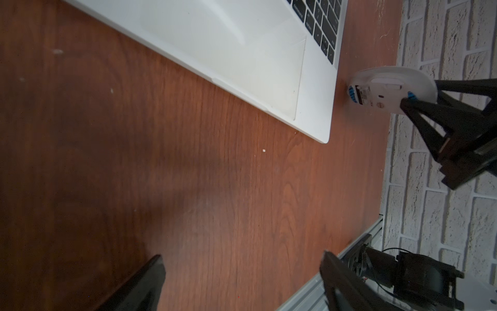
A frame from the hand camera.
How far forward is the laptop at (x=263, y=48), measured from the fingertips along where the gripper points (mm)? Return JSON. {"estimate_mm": 99}
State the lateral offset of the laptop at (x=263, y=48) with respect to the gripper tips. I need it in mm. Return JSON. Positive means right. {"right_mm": 15}
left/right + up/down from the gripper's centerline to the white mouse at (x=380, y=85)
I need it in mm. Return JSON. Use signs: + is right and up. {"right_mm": 185, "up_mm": 66}
